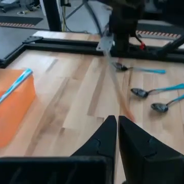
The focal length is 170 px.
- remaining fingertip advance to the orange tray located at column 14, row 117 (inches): 8.7
